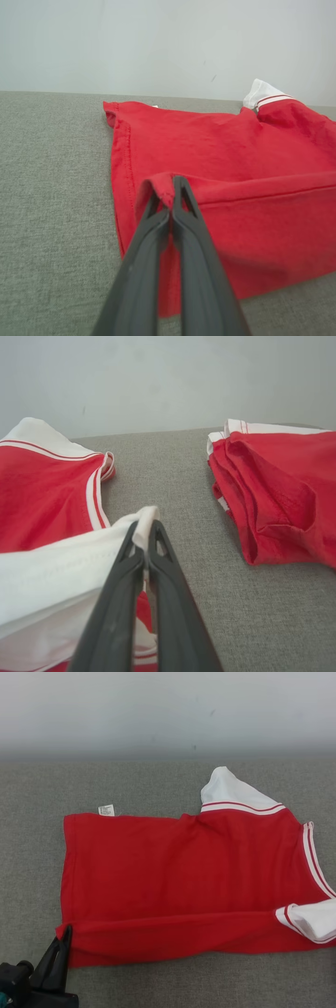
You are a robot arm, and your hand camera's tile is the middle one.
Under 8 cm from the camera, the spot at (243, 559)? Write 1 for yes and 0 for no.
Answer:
0
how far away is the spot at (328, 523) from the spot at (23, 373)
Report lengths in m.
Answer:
around 0.561 m
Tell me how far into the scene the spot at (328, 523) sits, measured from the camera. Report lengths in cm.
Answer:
around 14.4 cm
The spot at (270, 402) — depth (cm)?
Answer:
around 49.7 cm
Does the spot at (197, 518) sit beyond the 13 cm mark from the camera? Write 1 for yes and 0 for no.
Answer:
1
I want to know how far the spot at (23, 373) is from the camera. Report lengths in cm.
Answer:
around 44.7 cm
